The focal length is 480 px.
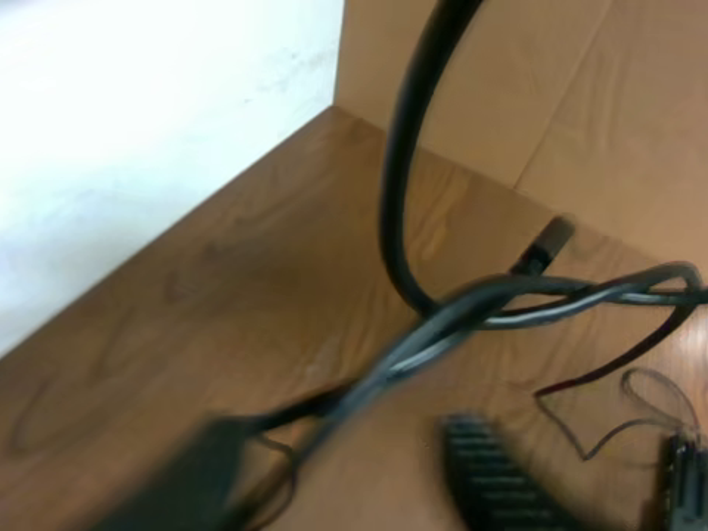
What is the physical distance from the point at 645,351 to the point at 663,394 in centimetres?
6.2

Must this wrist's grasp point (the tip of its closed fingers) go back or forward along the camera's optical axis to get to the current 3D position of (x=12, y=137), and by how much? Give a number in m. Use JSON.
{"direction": "forward", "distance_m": 0.344}

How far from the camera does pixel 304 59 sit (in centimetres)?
82.9

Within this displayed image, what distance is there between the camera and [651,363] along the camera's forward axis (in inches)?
27.68

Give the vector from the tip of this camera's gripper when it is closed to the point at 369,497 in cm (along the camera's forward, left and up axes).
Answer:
(42.5, -2.0, -21.9)

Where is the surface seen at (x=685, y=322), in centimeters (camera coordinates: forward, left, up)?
(76.9, -52.6, -9.0)

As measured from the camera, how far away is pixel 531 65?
0.76 metres

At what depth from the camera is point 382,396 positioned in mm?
601

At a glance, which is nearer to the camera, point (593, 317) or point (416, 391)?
point (416, 391)

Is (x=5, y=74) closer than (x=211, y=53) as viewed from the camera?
Yes

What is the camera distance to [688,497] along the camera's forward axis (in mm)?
550

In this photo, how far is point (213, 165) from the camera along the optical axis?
74.6cm

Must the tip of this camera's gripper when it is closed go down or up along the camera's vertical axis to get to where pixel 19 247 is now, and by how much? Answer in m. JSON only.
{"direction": "up", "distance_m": 0.054}

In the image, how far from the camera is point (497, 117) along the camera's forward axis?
0.85 metres

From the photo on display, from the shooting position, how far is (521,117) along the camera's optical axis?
82.5cm

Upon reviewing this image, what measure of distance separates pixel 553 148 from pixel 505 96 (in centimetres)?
12.3

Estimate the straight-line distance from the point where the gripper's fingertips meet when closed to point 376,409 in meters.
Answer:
0.51

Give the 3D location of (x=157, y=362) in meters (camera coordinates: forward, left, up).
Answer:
(0.580, 0.242, -0.118)

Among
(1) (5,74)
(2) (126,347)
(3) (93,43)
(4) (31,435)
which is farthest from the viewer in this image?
(2) (126,347)

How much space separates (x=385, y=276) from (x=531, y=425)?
0.28 m

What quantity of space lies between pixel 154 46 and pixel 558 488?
0.69m

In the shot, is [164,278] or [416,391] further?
[164,278]

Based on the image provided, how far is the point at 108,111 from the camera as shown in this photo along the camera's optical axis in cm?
52.2

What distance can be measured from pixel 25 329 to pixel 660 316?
0.91m

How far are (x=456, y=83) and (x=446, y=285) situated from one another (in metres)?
0.37

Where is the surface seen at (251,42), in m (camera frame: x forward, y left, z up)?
(0.682, 0.148, 0.321)

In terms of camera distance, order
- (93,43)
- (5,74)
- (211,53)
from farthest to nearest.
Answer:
1. (211,53)
2. (93,43)
3. (5,74)
